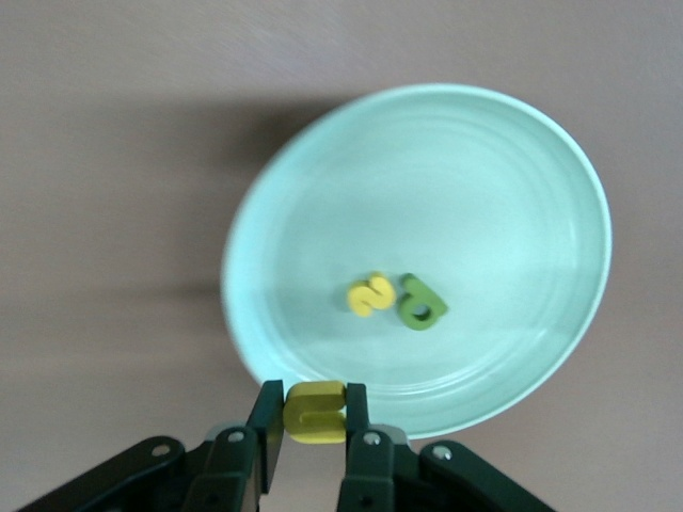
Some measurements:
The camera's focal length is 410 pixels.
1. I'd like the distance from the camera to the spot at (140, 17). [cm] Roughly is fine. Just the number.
18
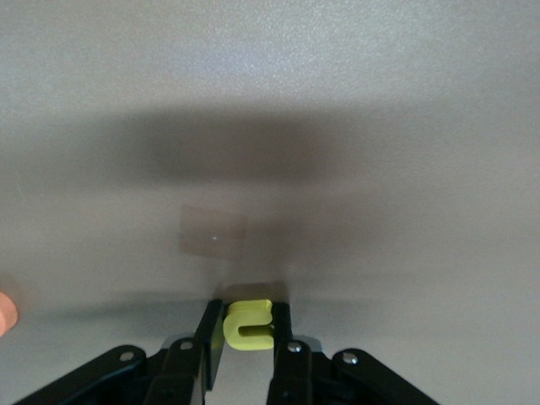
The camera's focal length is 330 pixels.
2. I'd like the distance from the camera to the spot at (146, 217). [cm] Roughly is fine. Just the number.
14
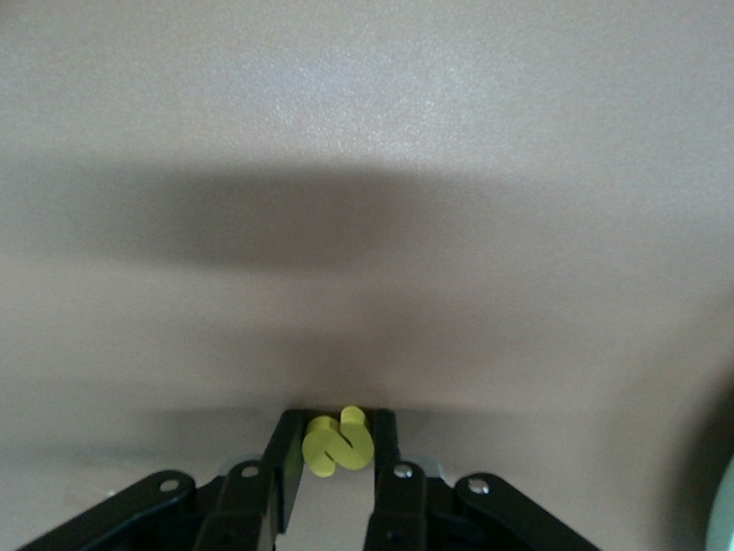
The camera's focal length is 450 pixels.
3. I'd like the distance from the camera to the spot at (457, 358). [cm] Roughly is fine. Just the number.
15
